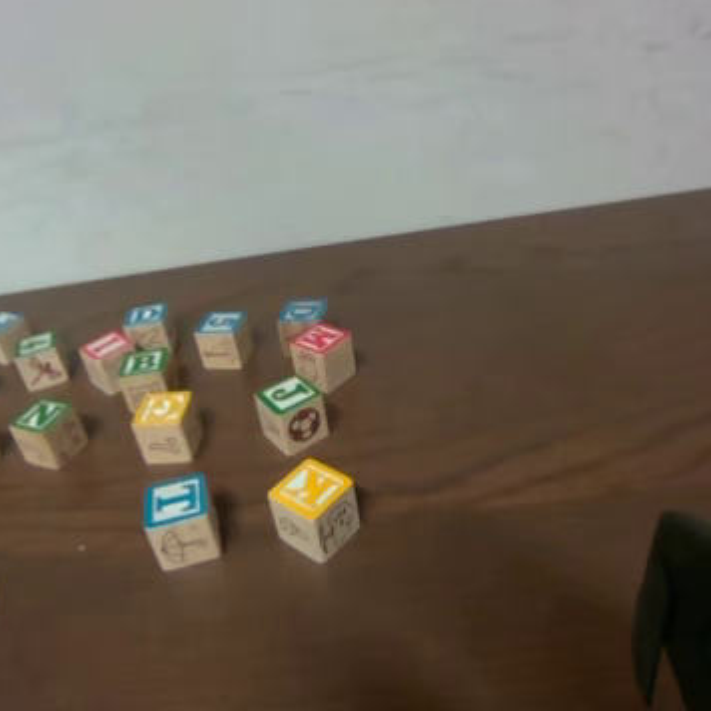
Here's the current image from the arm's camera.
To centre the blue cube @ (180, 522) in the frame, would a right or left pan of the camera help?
left

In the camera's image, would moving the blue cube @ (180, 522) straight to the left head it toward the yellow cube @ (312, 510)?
no

